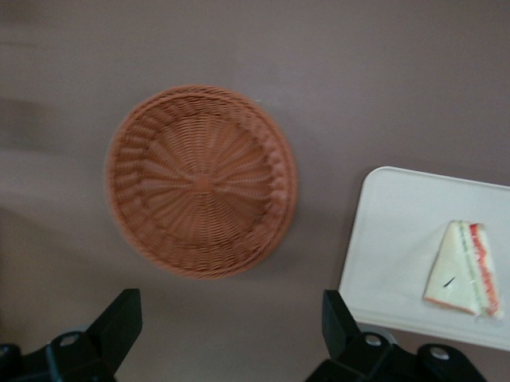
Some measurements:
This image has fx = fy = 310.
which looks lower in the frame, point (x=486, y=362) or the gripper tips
point (x=486, y=362)
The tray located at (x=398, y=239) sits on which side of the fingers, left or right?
right
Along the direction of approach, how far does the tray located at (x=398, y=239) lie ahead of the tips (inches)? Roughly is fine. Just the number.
13
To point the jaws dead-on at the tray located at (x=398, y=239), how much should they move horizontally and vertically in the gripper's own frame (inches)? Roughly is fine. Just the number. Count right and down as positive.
(10, 3)
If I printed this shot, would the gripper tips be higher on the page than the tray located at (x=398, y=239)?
no
